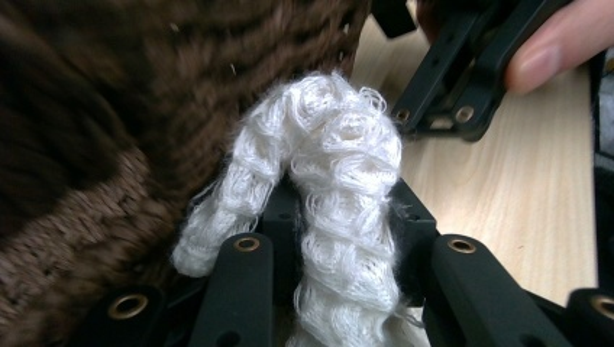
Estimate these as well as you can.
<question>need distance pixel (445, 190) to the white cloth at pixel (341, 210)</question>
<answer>10.6 centimetres</answer>
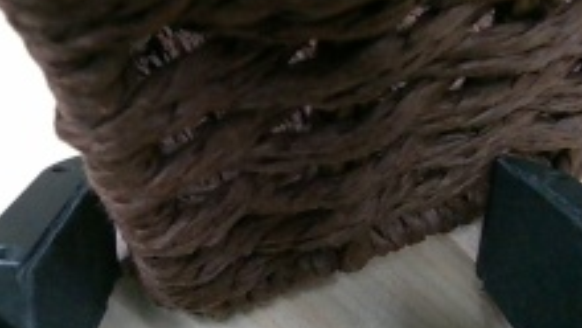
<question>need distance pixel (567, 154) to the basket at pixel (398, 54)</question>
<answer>5.2 centimetres</answer>
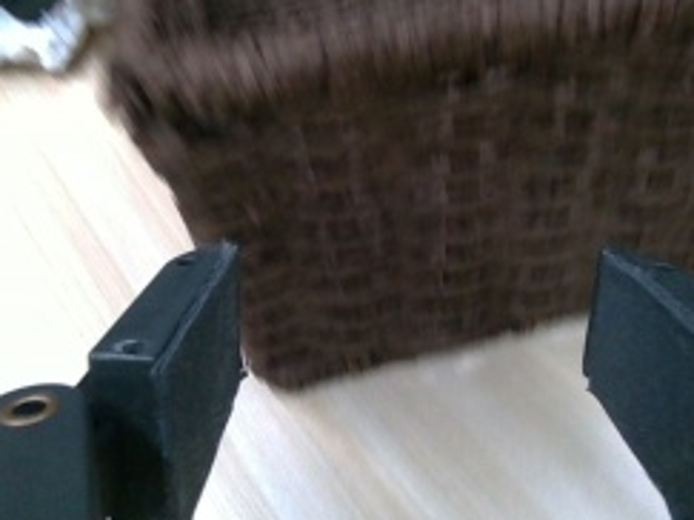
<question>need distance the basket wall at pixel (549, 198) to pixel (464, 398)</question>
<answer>7.0 centimetres</answer>
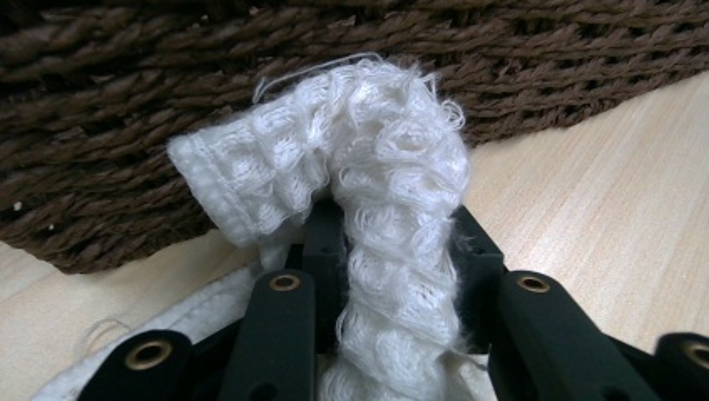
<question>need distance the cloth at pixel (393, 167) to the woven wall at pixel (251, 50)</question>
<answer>3.5 centimetres</answer>
